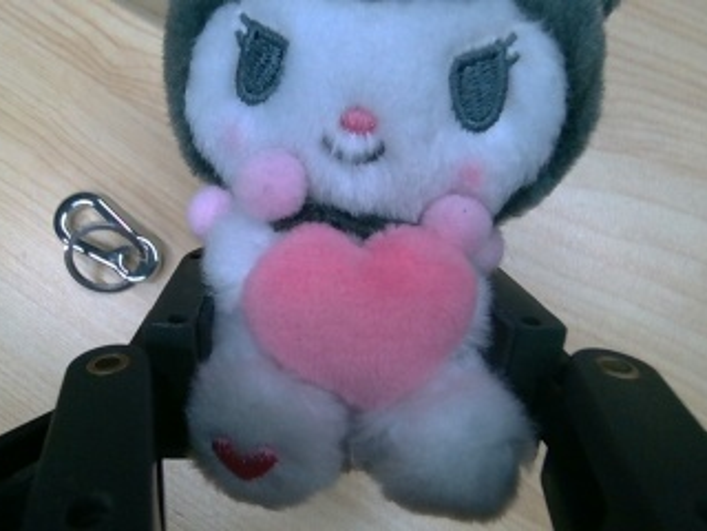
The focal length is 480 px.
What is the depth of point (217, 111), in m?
0.077
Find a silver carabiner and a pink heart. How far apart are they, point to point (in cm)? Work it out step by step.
Silver carabiner: at (109, 257), depth ≈ 19.2 cm
Pink heart: at (361, 308), depth ≈ 7.2 cm
Gap across the image ≈ 8.4 cm
Depth gap = 19.2 - 7.2 = 12.0 cm
Total distance = sqrt(gap across the image^2 + depth gap^2) = sqrt(8.4^2 + 12.0^2) = 14.6 cm
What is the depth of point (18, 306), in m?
0.197
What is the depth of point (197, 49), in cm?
7.7
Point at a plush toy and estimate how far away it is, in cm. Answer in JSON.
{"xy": [383, 118], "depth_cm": 7.2}
